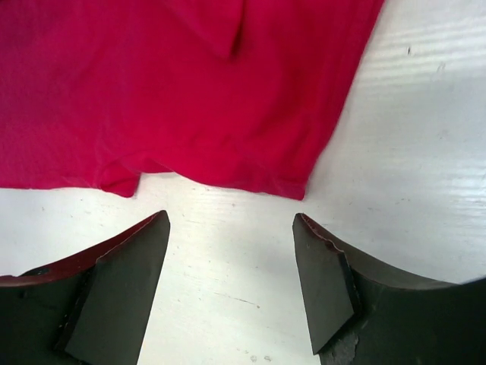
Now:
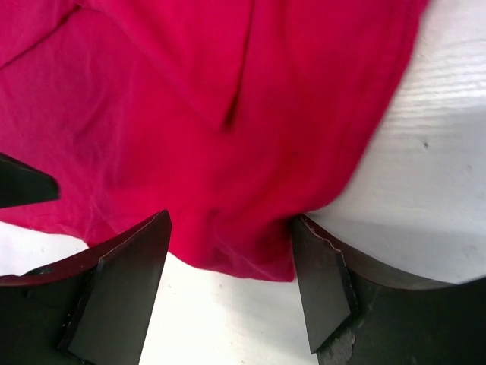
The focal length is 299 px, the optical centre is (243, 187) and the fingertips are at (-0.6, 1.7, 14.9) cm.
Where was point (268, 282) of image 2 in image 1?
[280, 199]
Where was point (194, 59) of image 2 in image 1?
out of view
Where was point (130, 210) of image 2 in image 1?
[142, 146]
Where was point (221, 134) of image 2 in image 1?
[228, 63]
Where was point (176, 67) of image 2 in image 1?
[182, 2]
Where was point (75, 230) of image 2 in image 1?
[82, 179]
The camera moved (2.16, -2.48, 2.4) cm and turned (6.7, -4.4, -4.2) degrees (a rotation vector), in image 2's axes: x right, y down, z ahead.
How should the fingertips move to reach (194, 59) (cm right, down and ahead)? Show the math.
Match in image 1: out of view, so can't triangulate
Depth ≈ 15.8 cm
Right of the camera = (x − centre x) × depth ÷ focal length = (194 − 243) × 15.8 ÷ 299 = -2.6 cm
Down from the camera = (y − centre y) × depth ÷ focal length = (59 − 187) × 15.8 ÷ 299 = -6.8 cm
Offset = (right, down, depth) − fingertips = (-2.6, -6.8, 15.8) − (-0.6, 1.7, 14.9) = (-2.0, -8.5, 0.9) cm
Is that point where the fingertips would close? no
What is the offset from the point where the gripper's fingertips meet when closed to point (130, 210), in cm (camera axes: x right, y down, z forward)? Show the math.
Match in image 1: (142, 146)
Lens distortion: small
Corrected for the turn = (142, 146) rotated by (-6.7, 4.4, 4.2) degrees = (170, 176)
Shift in x = 170 − 130 = 40 px
Pixels from centre = 170 − 243 = -73 px
Depth = (focal length × move right − pixels from centre × move ahead) ÷ shift = (299 × 2.16 − (-73) × 2.4) ÷ 40 = (645.84 − (-175.2)) ÷ 40 = 821.04 ÷ 40 = 20.5 cm
Right of the camera = (x − centre x) × depth ÷ focal length = (130 − 243) × 20.5 ÷ 299 = -7.7 cm
Down from the camera = (y − centre y) × depth ÷ focal length = (210 − 187) × 20.5 ÷ 299 = 1.6 cm
Offset = (right, down, depth) − fingertips = (-7.7, 1.6, 20.5) − (-0.6, 1.7, 14.9) = (-7.1, -0.1, 5.6) cm
Is that point where the fingertips would close? no
